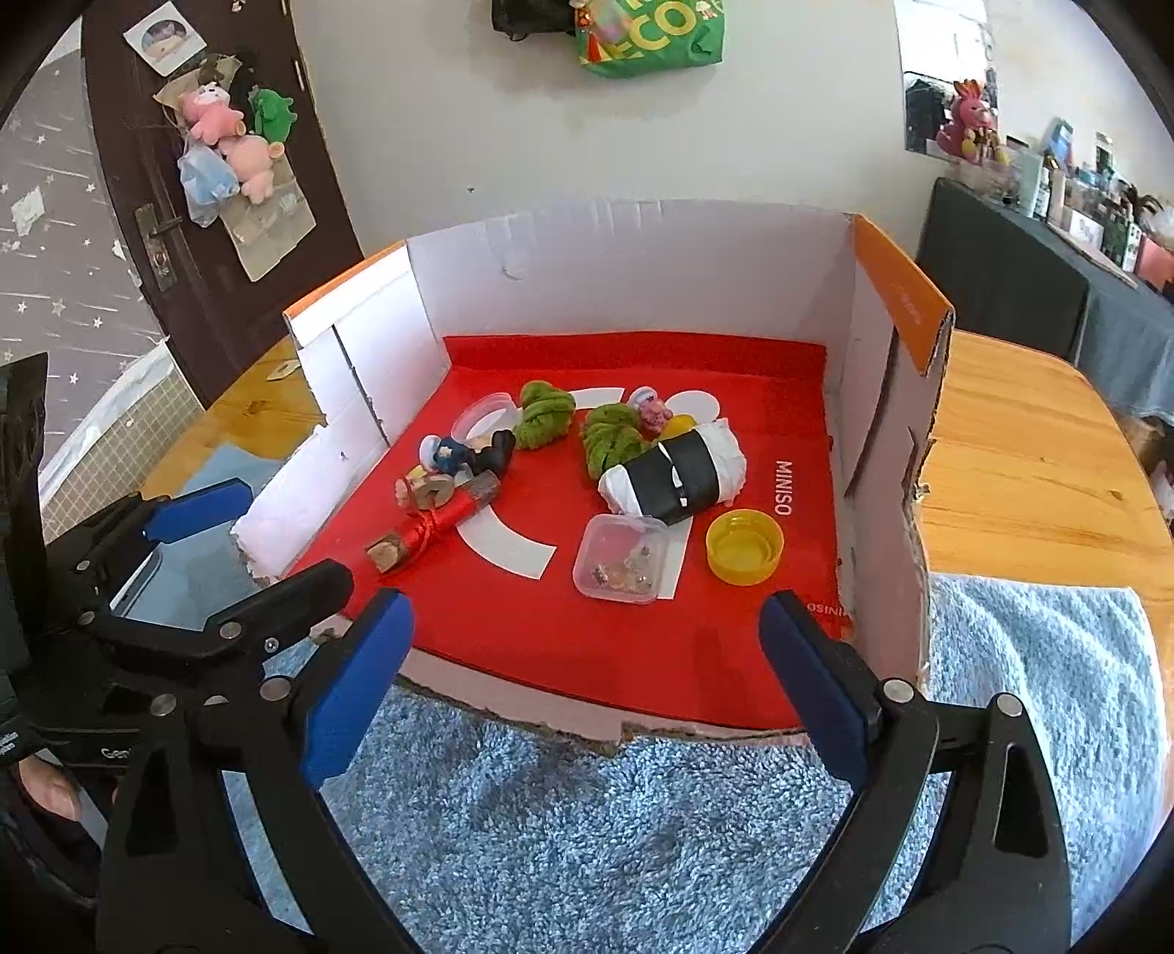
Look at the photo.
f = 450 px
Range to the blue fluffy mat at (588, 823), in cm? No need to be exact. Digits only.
11
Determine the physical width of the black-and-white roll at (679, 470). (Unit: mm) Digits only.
36
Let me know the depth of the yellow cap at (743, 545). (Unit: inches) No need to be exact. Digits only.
7
